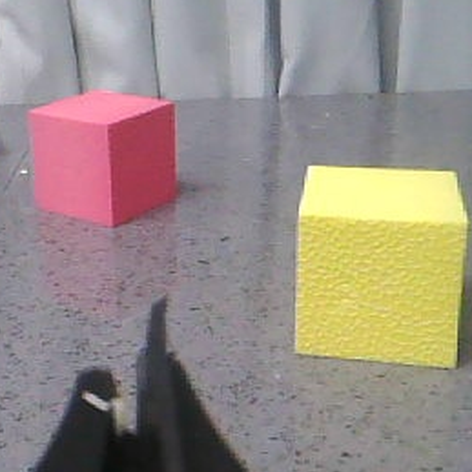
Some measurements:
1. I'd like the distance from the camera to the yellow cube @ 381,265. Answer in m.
0.334 meters
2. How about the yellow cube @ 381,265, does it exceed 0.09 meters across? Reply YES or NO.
NO
